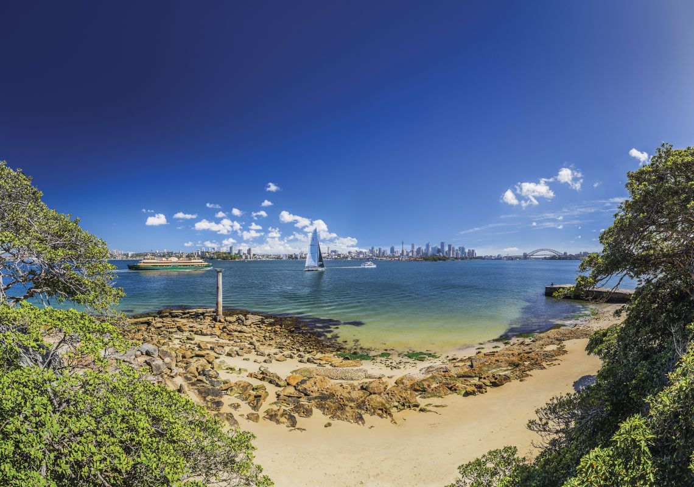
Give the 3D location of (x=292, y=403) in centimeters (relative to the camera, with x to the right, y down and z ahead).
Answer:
(-200, 589, 1035)

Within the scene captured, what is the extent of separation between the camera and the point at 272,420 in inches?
371

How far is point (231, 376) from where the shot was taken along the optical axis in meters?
12.7

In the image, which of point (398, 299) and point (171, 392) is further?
point (398, 299)

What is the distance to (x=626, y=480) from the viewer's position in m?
2.81

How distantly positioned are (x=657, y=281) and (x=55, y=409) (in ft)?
35.5

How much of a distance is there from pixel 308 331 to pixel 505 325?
17.5m

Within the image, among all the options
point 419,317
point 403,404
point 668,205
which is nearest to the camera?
point 668,205

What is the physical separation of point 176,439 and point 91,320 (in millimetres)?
2446

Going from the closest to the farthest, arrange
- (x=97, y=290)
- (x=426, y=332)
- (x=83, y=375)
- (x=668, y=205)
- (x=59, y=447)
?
(x=59, y=447) < (x=83, y=375) < (x=668, y=205) < (x=97, y=290) < (x=426, y=332)

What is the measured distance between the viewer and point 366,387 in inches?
469

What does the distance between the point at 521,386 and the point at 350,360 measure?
28.4 ft

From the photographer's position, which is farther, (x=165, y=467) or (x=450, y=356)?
(x=450, y=356)

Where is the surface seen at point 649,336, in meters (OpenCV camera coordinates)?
(5.82, 1.80, 5.43)

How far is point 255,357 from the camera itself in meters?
16.2

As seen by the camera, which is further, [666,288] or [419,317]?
[419,317]

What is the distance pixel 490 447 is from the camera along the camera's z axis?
318 inches

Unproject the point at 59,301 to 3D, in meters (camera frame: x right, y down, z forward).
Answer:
(-6.98, 1.41, 6.85)

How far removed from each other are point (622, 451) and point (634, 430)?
0.87 feet

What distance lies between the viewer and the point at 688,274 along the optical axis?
18.5 feet

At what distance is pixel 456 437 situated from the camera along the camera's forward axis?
8766 millimetres

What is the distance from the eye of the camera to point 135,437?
136 inches

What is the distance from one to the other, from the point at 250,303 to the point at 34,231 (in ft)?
98.5
